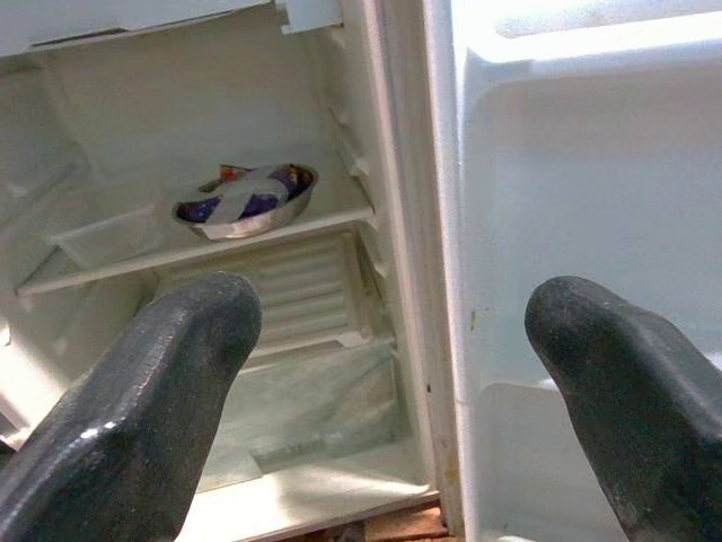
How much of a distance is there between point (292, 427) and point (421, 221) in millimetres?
440

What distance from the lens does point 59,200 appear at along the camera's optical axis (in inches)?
23.30

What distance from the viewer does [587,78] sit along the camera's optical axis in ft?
0.684

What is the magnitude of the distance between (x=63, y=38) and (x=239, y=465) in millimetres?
591

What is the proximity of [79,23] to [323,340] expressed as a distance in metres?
0.404

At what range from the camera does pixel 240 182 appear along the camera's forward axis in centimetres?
54.5

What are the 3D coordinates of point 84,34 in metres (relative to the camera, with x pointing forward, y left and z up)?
(0.383, 0.234, 0.198)

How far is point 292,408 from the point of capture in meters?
0.654

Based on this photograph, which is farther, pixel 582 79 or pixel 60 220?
pixel 60 220

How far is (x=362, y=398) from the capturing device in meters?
0.669

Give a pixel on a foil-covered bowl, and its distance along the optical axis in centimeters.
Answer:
[245,202], 49.8 centimeters

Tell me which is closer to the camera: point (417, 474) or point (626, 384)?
point (626, 384)

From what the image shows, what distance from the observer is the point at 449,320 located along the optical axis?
0.300 meters

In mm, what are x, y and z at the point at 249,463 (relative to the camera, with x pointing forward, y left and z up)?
(703, 174, -296)

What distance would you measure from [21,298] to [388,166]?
0.429m

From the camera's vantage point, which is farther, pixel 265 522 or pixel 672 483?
pixel 265 522

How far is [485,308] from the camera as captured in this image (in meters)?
0.310

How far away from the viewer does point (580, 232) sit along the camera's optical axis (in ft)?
0.984
